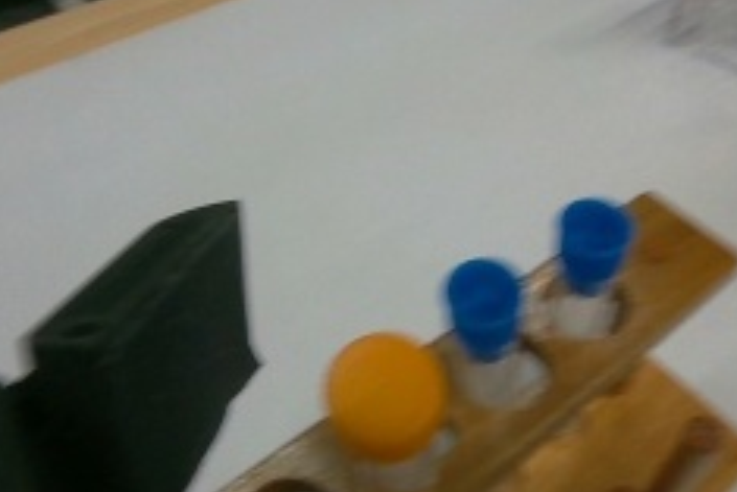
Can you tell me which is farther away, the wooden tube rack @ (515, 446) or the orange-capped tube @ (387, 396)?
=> wooden tube rack
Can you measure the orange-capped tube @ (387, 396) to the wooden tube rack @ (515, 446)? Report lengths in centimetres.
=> 5.0
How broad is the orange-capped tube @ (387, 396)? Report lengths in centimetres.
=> 2.0
